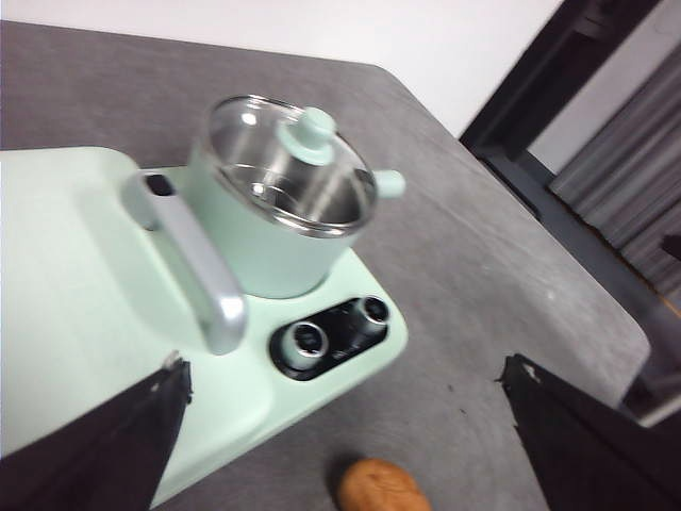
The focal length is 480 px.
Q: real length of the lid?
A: 15.5 cm.
